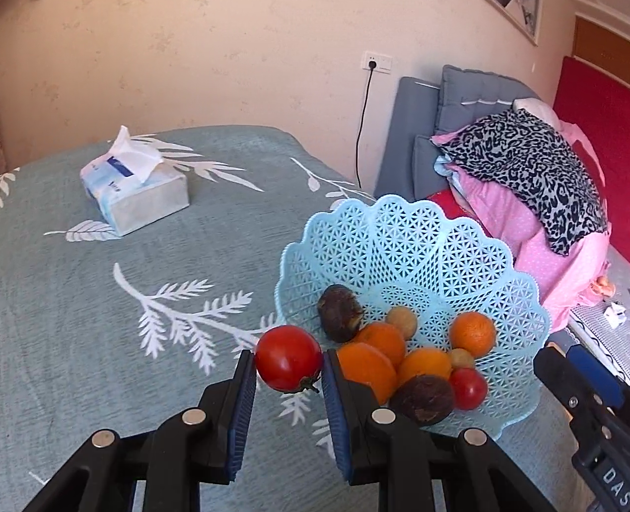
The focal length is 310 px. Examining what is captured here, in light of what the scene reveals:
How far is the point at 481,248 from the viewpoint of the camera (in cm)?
25.8

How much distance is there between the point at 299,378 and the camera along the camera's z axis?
10.8 cm

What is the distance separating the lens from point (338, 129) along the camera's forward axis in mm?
1331

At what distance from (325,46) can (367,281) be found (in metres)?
1.18

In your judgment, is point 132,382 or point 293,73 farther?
point 293,73

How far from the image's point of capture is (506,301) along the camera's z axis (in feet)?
0.75

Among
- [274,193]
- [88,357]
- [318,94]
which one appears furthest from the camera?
[318,94]

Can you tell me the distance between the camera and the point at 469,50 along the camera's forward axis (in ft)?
4.49

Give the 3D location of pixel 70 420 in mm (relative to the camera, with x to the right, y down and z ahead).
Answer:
(-157, 104, 128)

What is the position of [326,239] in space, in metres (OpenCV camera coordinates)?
(0.010, -0.013, 0.251)

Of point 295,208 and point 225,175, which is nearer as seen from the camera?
point 295,208

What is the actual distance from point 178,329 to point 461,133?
4.973 ft

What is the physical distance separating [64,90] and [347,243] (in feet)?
3.48

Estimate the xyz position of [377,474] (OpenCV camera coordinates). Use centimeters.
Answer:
(1.7, 5.3, 6.0)

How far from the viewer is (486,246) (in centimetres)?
25.4

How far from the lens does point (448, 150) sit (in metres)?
1.28

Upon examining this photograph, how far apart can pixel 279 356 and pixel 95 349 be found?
0.16 metres

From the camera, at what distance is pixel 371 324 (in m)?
0.20

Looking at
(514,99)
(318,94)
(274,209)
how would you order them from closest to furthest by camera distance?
(274,209)
(318,94)
(514,99)

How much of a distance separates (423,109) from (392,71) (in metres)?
0.24

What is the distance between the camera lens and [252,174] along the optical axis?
15.88 inches

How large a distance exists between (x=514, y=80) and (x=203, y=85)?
1846 mm

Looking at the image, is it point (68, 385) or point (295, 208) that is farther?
point (295, 208)
